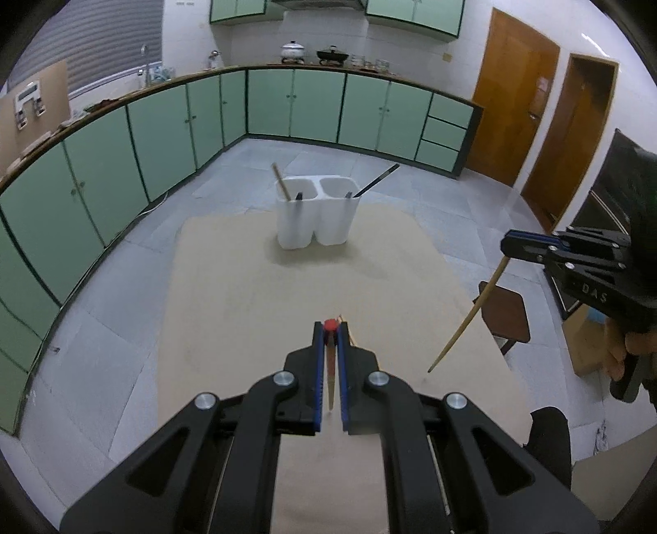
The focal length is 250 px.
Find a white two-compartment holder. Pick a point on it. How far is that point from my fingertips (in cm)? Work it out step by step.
Where the fingertips would meet: pixel (329, 336), depth ≈ 13.1 cm
White two-compartment holder: pixel (315, 218), depth ≈ 45.0 cm
Ahead = object depth - fingertip depth = 45.0 - 13.1 = 31.9 cm
Right of the fingertips ≈ -2.7 cm
Down from the fingertips ≈ -12.8 cm
Straight-line distance = √(ahead² + right² + down²) = √(31.9² + (-2.7)² + (-12.8)²) = 34.5 cm
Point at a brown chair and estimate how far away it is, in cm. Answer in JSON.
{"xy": [507, 316], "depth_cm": 79.0}
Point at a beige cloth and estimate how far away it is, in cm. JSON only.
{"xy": [246, 288], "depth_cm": 42.1}
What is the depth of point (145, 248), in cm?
111.4
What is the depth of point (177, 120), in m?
1.222
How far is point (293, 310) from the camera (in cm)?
40.4
